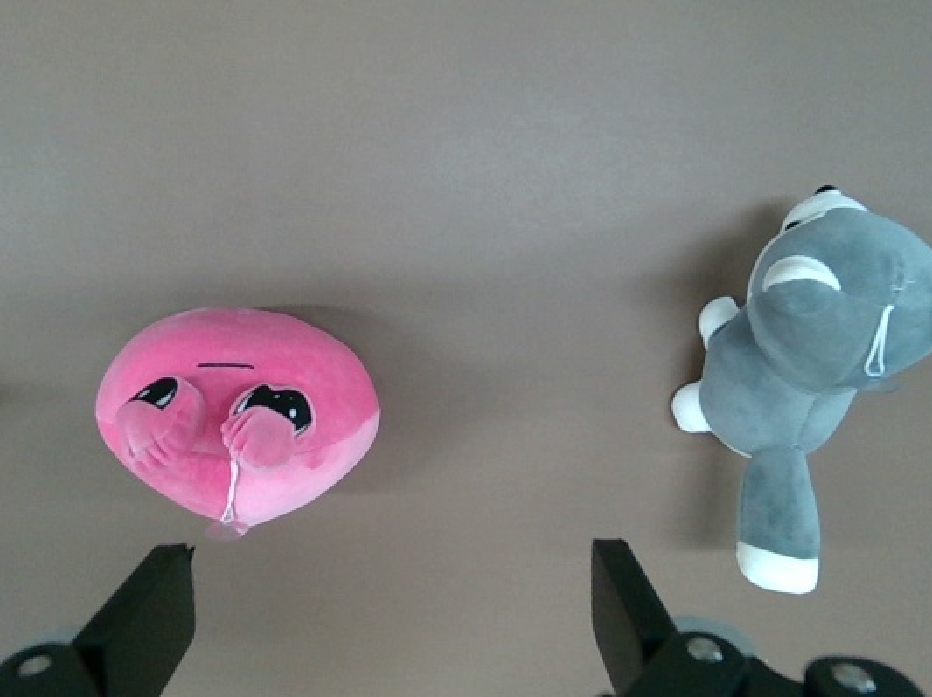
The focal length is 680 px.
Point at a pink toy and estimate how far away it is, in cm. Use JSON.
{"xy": [242, 413], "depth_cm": 36.8}
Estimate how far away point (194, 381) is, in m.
0.402
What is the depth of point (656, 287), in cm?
53.8
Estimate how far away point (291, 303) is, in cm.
54.0
